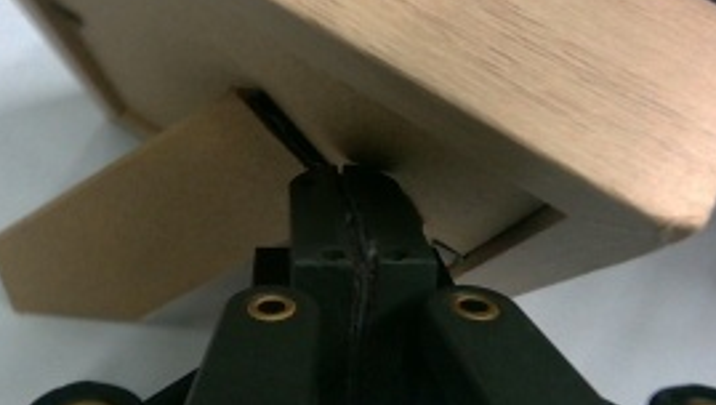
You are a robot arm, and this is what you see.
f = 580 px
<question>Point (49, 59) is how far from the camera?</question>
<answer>18.6 cm.</answer>
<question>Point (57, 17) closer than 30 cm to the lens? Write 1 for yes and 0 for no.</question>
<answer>1</answer>
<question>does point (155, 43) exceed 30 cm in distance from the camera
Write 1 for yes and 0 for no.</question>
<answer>0</answer>
